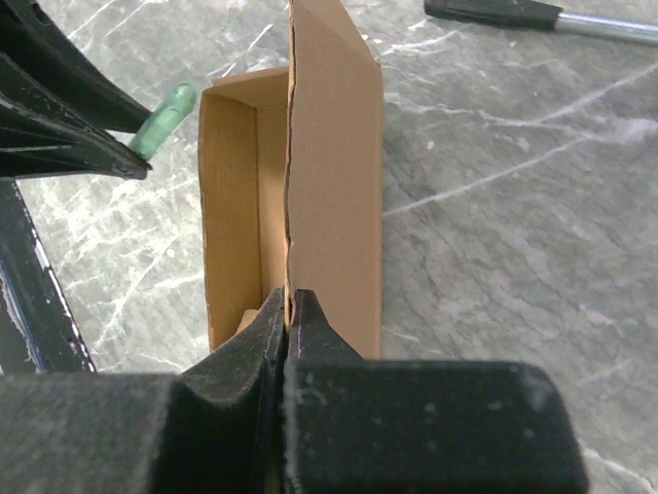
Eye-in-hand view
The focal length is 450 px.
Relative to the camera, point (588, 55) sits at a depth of 26 cm.
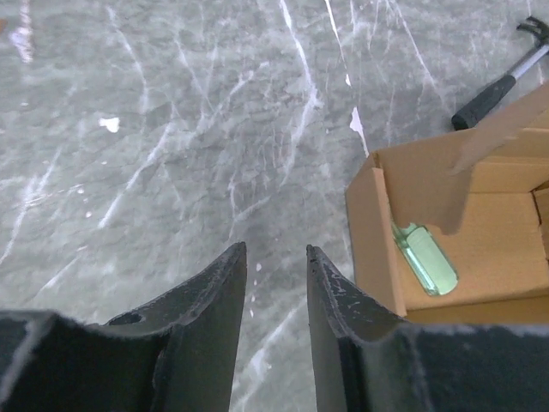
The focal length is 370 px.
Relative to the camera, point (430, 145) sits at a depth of 18 cm.
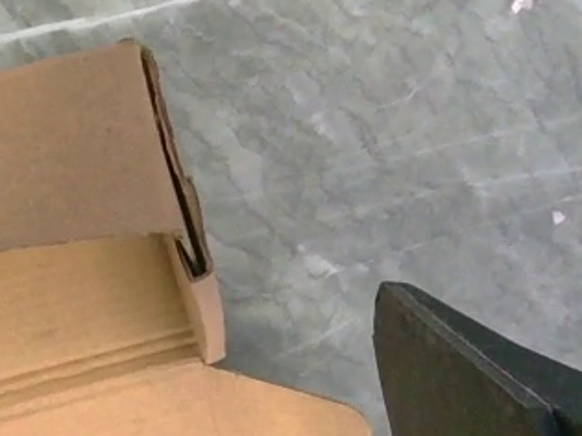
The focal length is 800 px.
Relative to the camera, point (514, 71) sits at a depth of 26 cm.
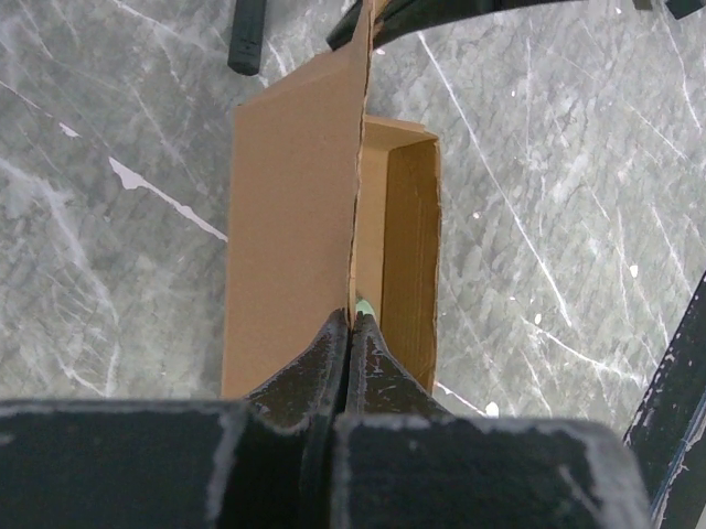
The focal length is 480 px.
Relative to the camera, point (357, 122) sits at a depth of 16 cm.
